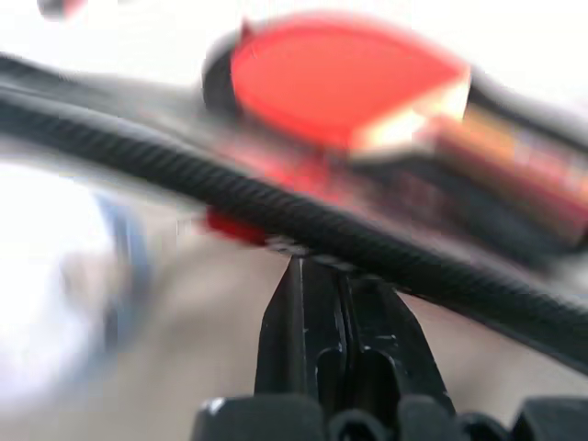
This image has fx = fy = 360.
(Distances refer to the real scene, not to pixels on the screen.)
Distance from the spot at (403, 309) to the spot at (331, 232)? Tell me briefly. -> That's roughly 0.023m.
In three-dimensional space, how far apart are the spot at (578, 358) and the spot at (311, 298)? Tell me briefly. -> ~0.059m
depth from camera for the spot at (272, 340)
Tell me briefly. -> Approximately 0.068m.
Let me know the depth of the spot at (23, 141). Tell me briefly. -> The camera is 0.067m from the spot at (23, 141).
Estimate how far from the lens the spot at (578, 358) is. Tell me briefly. -> Depth: 0.077m.
Now find how far the spot at (377, 228) is from the spot at (23, 141). Tell me briefly. -> The distance is about 0.070m.
What's the camera's distance to the spot at (377, 228)? Tell me briefly. -> 0.073m from the camera.
distance camera the spot at (331, 232)
Tell me briefly. -> Somewhere near 0.071m.
